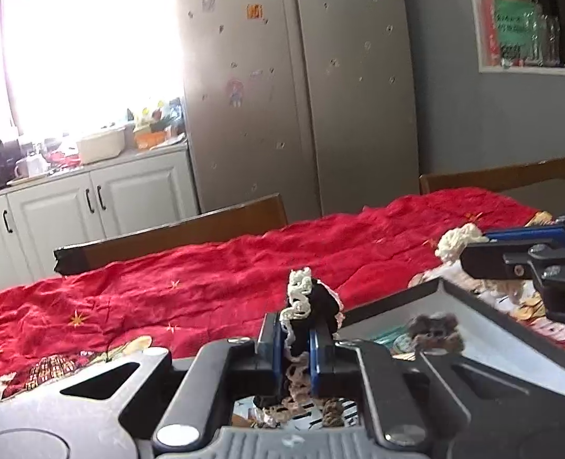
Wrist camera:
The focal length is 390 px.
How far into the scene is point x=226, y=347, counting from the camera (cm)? Somewhere near 10.6 centimetres.
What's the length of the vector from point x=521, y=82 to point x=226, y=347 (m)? Around 1.310 metres, point to point.
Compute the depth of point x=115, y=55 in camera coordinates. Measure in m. Maybe 1.854 metres.
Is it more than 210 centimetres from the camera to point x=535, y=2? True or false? false
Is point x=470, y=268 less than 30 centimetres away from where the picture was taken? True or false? true
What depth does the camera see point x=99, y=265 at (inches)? Its depth is about 26.8 inches.
